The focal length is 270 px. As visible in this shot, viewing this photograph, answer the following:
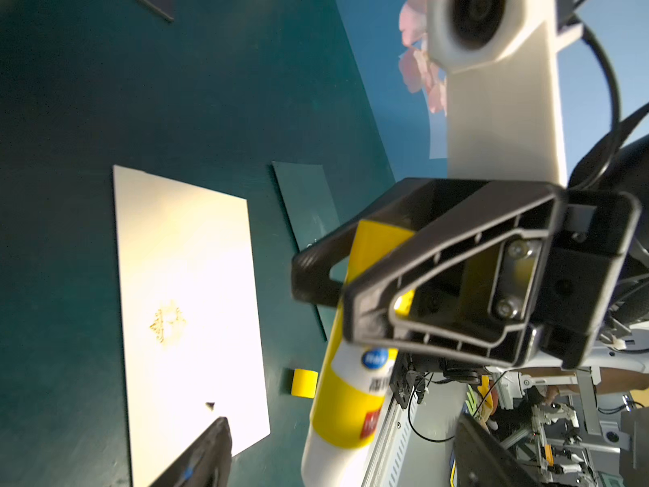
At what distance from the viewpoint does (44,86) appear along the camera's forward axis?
18.9 cm

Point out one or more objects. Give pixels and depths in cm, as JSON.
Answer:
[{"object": "stick", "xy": [345, 404], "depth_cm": 9.5}]

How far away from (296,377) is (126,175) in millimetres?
223

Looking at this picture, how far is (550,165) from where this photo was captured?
0.307 feet

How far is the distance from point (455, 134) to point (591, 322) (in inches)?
3.22

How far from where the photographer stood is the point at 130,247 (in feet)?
0.66

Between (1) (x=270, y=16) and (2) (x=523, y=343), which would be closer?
(2) (x=523, y=343)

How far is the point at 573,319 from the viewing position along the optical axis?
0.283ft

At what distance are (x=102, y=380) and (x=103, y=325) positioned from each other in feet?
0.10

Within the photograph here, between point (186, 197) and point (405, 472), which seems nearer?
point (186, 197)

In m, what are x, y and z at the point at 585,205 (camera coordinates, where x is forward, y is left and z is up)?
(0.093, -0.095, 0.013)

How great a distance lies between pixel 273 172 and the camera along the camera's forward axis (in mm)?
326

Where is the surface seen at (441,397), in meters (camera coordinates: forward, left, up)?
(0.578, -0.264, -0.324)

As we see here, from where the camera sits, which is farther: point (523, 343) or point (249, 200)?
point (249, 200)

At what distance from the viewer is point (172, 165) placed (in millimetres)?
237

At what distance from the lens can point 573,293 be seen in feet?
0.29

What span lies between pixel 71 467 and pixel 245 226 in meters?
0.19

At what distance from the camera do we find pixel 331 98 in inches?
18.23
